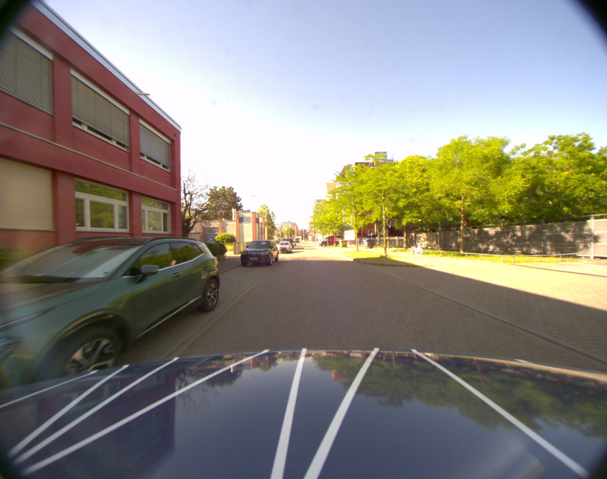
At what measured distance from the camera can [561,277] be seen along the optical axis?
763 centimetres

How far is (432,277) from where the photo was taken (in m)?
8.67

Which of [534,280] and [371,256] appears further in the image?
[371,256]

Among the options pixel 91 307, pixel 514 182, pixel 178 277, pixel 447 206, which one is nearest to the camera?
pixel 91 307

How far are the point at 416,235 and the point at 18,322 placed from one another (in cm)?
3496

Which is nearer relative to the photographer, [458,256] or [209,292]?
[209,292]

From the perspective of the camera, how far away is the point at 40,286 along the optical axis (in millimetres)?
2431

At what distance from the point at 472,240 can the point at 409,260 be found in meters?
12.4

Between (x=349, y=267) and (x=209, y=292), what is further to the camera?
(x=349, y=267)

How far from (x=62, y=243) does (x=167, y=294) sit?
23.1ft

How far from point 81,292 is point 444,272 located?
1135cm

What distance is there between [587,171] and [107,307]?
2339 cm

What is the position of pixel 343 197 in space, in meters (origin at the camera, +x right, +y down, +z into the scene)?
(4.18, -4.73, 22.98)

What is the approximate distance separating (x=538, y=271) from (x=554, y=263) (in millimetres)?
3149

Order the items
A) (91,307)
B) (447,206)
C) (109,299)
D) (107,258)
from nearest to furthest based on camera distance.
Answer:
(91,307), (109,299), (107,258), (447,206)

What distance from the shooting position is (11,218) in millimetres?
5949

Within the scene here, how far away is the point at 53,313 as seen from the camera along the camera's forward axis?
200cm

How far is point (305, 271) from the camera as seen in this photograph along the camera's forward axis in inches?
437

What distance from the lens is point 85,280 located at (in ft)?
8.41

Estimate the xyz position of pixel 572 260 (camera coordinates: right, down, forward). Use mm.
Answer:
(14024, 954, 11150)

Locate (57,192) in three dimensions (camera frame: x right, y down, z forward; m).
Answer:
(-8.03, -1.61, 6.91)

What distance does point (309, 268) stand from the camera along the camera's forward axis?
1178 centimetres

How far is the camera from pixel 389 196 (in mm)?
15849
